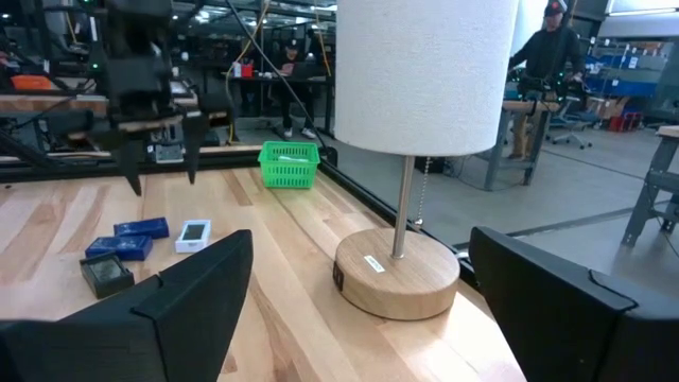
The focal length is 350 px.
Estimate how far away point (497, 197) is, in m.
3.129
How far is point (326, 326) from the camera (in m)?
0.330
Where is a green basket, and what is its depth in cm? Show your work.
Position in the image: (289, 173)
Edges: (260, 164), (317, 164)
Size in pixels = 317 − 260 = 57 px
Real size ≈ 10.5 cm
Depth = focal length × real size / size in pixels = 350 × 10.5 / 57 = 64.5 cm
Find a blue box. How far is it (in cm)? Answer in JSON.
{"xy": [131, 247], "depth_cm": 40.1}
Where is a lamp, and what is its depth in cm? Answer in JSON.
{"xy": [422, 52], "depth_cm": 25.3}
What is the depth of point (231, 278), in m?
0.089
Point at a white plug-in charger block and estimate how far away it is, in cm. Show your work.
Position in the image: (192, 242)
Edges: (179, 236), (209, 236)
Size in pixels = 209 − 179 = 30 px
Real size ≈ 3.7 cm
Depth = focal length × real size / size in pixels = 350 × 3.7 / 30 = 43.2 cm
